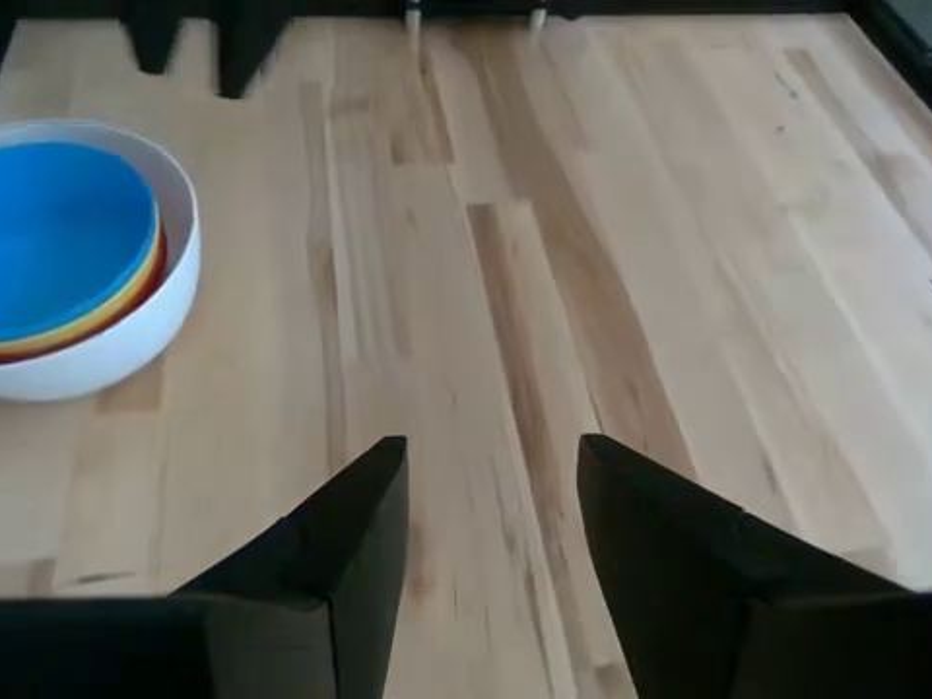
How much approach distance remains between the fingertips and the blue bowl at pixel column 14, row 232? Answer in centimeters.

24 cm along the approach axis.

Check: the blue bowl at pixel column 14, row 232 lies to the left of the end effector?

yes

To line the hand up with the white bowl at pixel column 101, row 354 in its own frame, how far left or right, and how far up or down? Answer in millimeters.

It's 170 mm left and 48 mm down.

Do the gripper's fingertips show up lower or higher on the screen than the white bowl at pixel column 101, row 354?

In the picture, the gripper's fingertips appear lower than the white bowl at pixel column 101, row 354.

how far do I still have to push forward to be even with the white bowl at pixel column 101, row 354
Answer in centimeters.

Roughly 18 cm.

